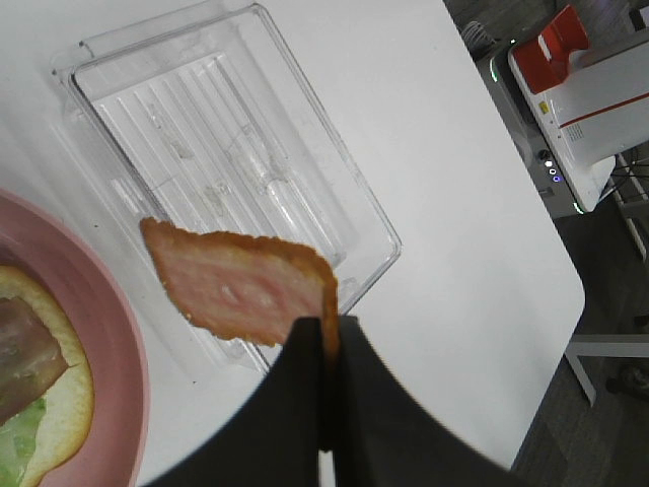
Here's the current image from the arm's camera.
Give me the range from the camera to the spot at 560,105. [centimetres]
Approximately 165.4 centimetres.
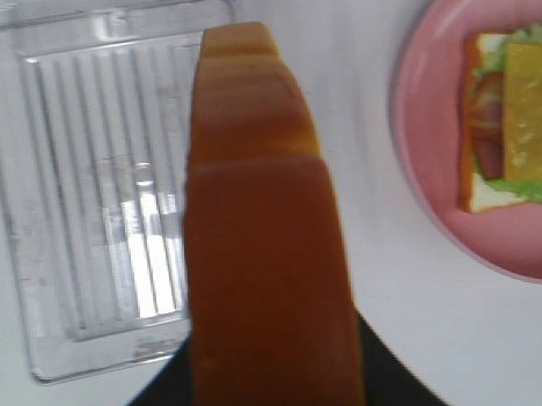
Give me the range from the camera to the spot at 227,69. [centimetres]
Approximately 11.3 centimetres.
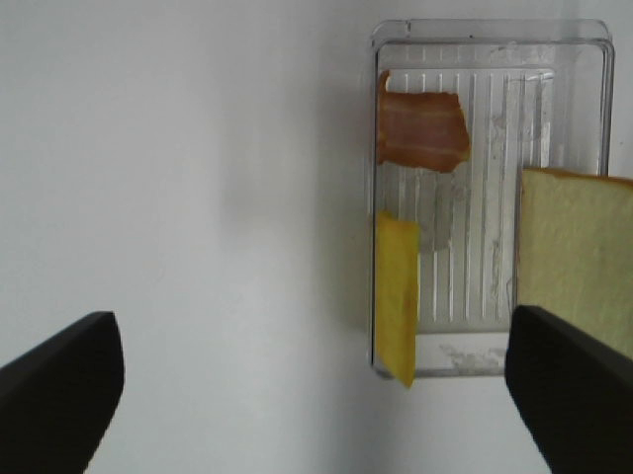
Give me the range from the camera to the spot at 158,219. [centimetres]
Approximately 31.9 centimetres.
